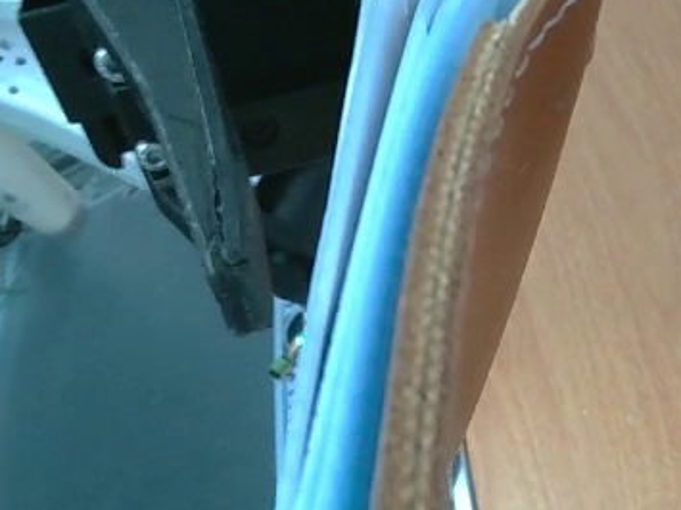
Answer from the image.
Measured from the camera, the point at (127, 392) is 0.63 metres away.
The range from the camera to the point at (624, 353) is 0.43 metres.
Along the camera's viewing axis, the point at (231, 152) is 0.11 metres out.
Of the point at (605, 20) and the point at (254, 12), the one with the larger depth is the point at (605, 20).
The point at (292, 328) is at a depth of 0.57 metres.
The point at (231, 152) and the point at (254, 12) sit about 0.05 metres from each other.
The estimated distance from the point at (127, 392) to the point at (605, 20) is 0.49 metres.
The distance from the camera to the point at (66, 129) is 0.44 metres.
